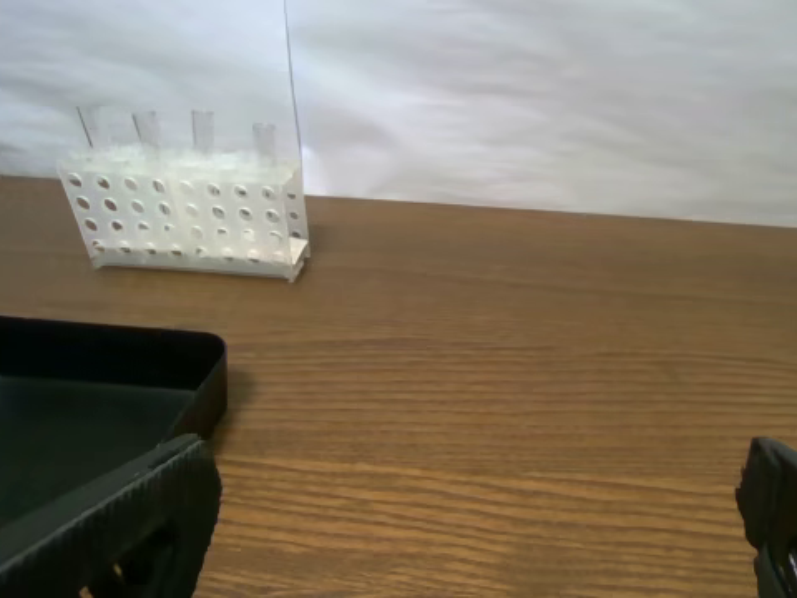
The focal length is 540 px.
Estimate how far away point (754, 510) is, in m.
0.089
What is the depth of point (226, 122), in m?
0.578
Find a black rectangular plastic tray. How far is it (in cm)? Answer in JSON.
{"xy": [72, 392], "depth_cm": 33.2}
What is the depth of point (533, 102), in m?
0.559
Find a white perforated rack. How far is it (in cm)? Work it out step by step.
Pixel: (198, 208)
Edges: (65, 191), (304, 204)
Span in the image = √((304 - 65)² + (204 - 191)²) = 239 px
Actual span ≈ 18.5 cm
Depth = focal length · actual span / span in the image = 540 · 18.5 / 239 = 41.8 cm
